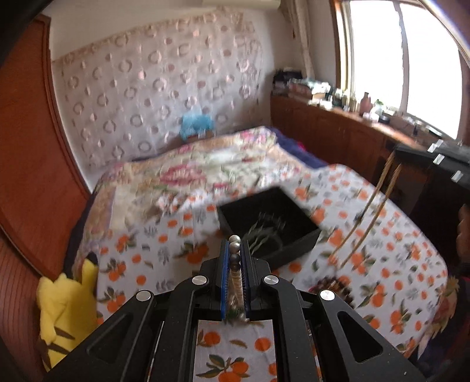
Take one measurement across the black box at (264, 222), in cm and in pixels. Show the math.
Actual size ≈ 14.1 cm
Opposite edges: (240, 198), (298, 257)
Apparent size = √((298 - 240)² + (257 - 198)²) = 83 px
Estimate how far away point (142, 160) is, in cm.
127.7
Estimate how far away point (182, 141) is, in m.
1.945
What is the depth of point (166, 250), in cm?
30.9
